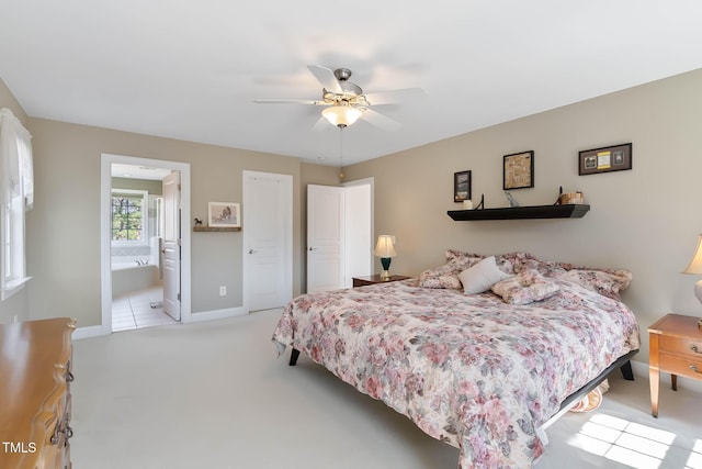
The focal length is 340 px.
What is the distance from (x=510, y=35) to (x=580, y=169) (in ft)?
5.33

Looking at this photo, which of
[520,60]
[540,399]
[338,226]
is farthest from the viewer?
[338,226]

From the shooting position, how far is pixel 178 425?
83.0 inches

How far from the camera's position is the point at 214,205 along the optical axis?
4637 mm

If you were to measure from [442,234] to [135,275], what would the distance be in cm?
621

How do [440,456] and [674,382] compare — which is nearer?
[440,456]

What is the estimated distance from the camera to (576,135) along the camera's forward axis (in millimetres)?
3105

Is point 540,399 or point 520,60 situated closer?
point 540,399

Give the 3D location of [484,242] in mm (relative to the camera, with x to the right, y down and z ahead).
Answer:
(1497, 86, 3824)

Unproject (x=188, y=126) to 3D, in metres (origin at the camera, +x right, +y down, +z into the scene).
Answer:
(-1.83, -1.21, 3.83)

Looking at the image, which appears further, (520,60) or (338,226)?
(338,226)

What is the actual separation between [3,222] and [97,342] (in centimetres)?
162

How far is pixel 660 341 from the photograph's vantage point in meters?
2.21

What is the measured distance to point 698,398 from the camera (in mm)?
2414

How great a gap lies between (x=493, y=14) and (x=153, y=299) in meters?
6.34

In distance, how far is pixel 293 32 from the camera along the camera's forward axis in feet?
6.66

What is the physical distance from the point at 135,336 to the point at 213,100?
2760 mm

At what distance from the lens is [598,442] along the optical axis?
6.35 feet

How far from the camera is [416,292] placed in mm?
3143

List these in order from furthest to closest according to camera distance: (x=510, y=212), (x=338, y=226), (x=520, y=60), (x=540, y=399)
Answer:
(x=338, y=226) > (x=510, y=212) > (x=520, y=60) > (x=540, y=399)

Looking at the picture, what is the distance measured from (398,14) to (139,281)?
7260 mm

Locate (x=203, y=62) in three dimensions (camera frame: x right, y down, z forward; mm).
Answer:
(-1028, -1199, 2371)

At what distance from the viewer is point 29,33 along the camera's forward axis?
2037 mm
